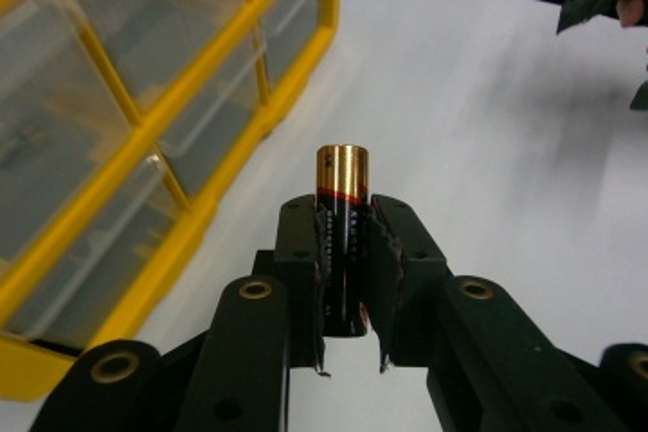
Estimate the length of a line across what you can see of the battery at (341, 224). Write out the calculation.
Physical size ≈ 4.9 cm
Endpoints: (340, 335), (342, 145)
Apparent size = sqrt((342 - 340)^2 + (335 - 145)^2) = 190 px
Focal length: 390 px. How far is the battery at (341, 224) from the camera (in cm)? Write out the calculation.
Depth = focal length * physical size / apparent size = 390 * 4.9 / 190 = 10.1 cm
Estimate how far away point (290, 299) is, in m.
0.08
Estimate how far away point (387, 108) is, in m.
0.37
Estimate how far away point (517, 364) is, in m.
0.05
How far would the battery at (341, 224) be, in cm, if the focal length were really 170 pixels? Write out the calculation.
Depth = focal length * physical size / apparent size = 170 * 4.9 / 190 = 4.4 cm
